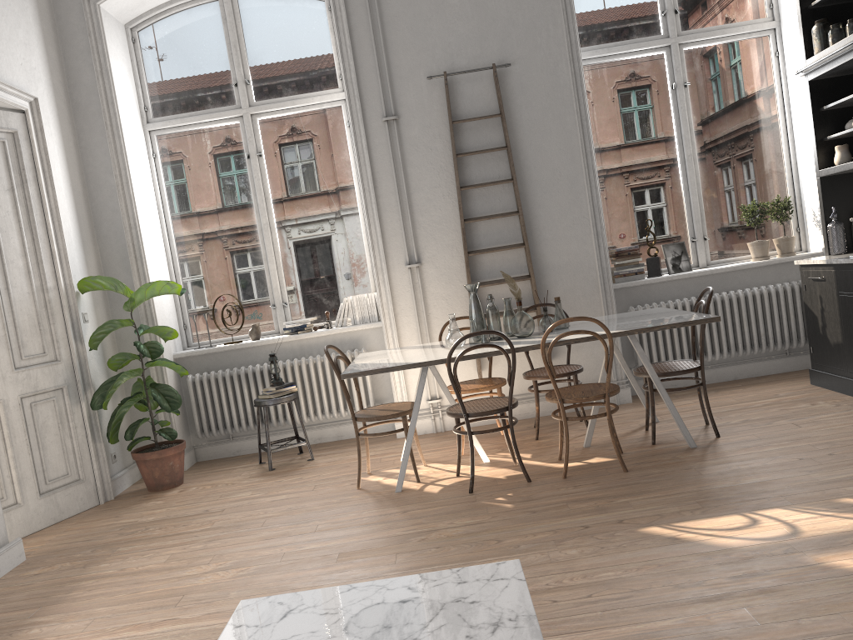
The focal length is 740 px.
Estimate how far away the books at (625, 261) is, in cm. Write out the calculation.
Edge pixels: (611, 262), (642, 260)
Real span ≈ 25.9 cm
Span in pixels = √((642 − 611)² + (262 − 260)²) = 31 px
Depth = focal length × real span / span in pixels = 740 × 25.9 / 31 = 618.3 cm
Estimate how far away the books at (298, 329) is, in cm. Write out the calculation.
Edge pixels: (283, 330), (313, 328)
Real span ≈ 25.0 cm
Span in pixels = √((313 − 283)² + (330 − 328)²) = 30 px
Depth = focal length × real span / span in pixels = 740 × 25.0 / 30 = 616.7 cm
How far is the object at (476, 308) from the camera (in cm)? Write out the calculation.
Edge pixels: (473, 283), (479, 341)
Real span ≈ 39.0 cm
Span in pixels = √((479 − 473)² + (341 − 283)²) = 58 px
Depth = focal length × real span / span in pixels = 740 × 39.0 / 58 = 497.6 cm
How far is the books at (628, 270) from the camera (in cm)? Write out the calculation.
Edge pixels: (612, 270), (644, 268)
Real span ≈ 27.2 cm
Span in pixels = √((644 − 612)² + (270 − 268)²) = 32 px
Depth = focal length × real span / span in pixels = 740 × 27.2 / 32 = 629.0 cm
